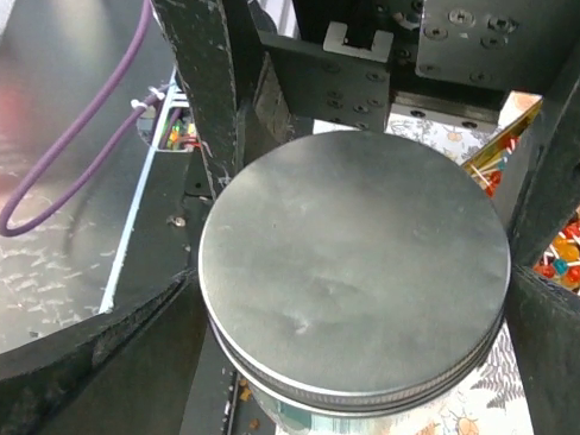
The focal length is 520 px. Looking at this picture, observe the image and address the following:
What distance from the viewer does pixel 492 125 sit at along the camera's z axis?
183mm

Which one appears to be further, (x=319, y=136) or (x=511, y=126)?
(x=511, y=126)

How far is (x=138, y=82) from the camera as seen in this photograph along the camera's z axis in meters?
0.607

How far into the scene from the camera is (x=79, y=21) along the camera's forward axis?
661mm

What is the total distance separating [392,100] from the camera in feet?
0.609

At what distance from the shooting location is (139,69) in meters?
0.614

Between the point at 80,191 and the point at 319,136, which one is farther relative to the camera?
the point at 80,191

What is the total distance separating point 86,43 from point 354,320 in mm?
624

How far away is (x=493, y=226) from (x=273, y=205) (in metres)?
0.060

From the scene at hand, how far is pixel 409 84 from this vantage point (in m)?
0.179

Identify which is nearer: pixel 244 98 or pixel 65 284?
pixel 244 98

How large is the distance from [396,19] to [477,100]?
0.045 metres

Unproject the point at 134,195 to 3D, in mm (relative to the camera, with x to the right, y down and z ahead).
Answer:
(-151, -22, 533)

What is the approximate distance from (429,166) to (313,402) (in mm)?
72

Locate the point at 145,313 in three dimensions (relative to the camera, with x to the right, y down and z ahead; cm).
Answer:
(-3.0, 2.0, 11.2)

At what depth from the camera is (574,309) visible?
0.099 meters

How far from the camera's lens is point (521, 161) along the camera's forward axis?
144mm

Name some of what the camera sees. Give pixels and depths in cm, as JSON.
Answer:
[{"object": "silver tin", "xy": [353, 269], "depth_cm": 12.9}]
